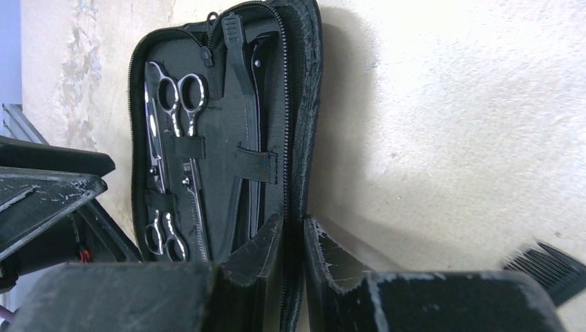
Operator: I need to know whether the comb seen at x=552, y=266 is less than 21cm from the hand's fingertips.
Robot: Yes
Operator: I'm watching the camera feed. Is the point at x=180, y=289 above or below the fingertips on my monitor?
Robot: Below
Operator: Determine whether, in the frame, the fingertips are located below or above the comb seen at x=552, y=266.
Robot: Above
